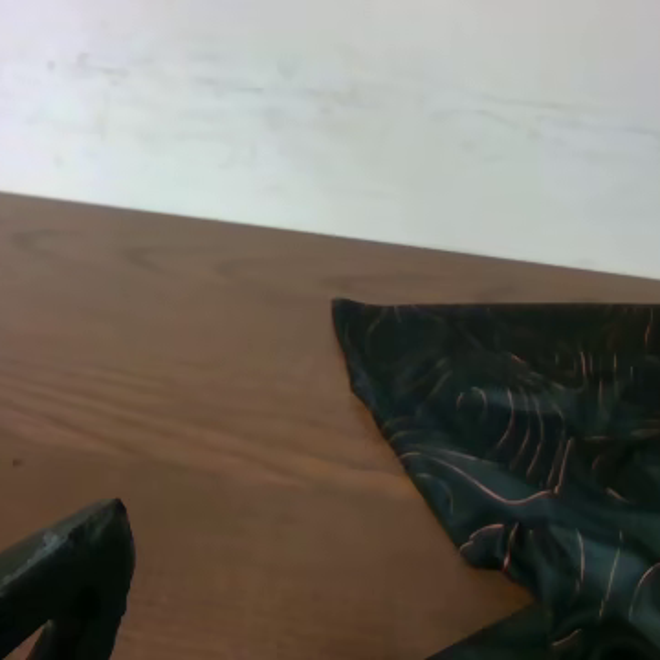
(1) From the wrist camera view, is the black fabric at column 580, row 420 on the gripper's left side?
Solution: nope
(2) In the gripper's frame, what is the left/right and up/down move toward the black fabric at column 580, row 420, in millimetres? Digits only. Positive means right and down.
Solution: 102, 140
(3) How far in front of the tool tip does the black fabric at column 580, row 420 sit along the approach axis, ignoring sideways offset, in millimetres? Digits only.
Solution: 250
